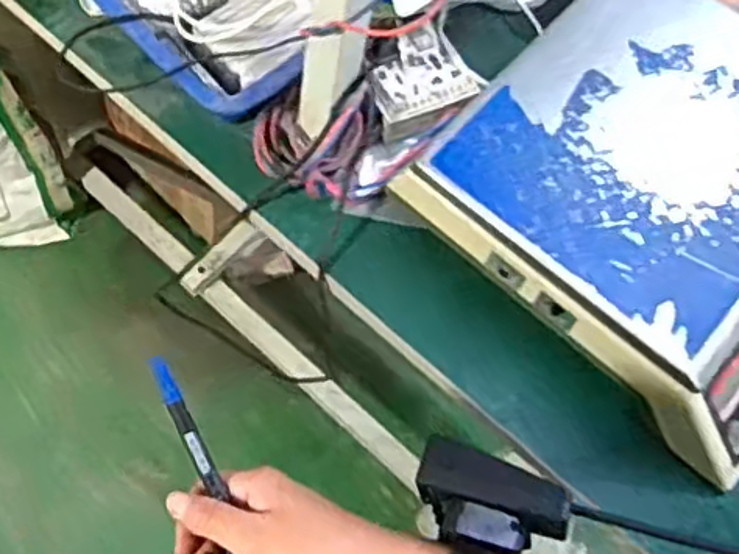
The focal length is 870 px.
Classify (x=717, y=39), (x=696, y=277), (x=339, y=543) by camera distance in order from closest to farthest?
(x=339, y=543) → (x=696, y=277) → (x=717, y=39)

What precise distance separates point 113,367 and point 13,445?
174mm

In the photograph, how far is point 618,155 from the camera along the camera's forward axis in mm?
631

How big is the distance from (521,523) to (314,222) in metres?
0.33

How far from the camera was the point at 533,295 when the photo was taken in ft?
2.07

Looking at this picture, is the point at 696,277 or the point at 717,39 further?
the point at 717,39

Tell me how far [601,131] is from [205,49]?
312mm

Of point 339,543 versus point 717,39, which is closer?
point 339,543

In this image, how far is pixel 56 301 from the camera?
1.30 m

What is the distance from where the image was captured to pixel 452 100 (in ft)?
2.31

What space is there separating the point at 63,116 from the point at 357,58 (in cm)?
69.6

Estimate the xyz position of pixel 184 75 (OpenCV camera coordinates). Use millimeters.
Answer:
(-140, -153, 636)

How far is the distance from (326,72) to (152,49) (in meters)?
0.15

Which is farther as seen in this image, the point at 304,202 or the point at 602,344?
the point at 304,202

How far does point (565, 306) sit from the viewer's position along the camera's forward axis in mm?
614

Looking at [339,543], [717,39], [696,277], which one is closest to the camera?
[339,543]

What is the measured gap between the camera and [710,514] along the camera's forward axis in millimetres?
649

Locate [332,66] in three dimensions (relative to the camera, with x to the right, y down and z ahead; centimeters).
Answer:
(-2.6, -14.6, 59.1)

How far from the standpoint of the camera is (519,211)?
60.3 cm

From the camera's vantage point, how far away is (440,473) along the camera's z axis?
438 millimetres

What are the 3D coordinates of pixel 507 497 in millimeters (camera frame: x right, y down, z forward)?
(60, 98, 433)

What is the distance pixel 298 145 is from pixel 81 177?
0.68 meters

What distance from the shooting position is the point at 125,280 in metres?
1.31
